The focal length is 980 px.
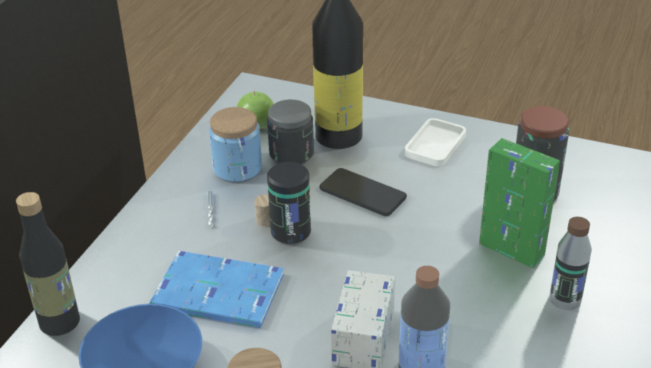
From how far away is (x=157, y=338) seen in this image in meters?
1.408

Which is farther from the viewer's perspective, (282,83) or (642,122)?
(642,122)

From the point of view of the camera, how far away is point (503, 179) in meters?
1.466

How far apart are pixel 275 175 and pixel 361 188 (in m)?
0.211

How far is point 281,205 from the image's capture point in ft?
5.007

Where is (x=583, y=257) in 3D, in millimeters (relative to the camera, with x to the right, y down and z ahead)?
(366, 104, 1388)

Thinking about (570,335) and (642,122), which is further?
(642,122)

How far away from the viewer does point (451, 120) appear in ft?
6.068

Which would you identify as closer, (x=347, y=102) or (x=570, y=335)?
(x=570, y=335)

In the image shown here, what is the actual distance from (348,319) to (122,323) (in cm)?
32.9

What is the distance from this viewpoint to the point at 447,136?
1.803 metres

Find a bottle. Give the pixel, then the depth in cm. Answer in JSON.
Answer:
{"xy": [424, 322], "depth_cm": 126.6}

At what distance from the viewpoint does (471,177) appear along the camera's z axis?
1.709 m

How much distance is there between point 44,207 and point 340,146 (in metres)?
0.616

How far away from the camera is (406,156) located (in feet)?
5.776

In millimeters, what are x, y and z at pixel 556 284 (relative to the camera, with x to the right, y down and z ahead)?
(338, 148, 1436)

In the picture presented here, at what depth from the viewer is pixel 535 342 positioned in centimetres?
140.1

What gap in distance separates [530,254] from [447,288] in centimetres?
14.0
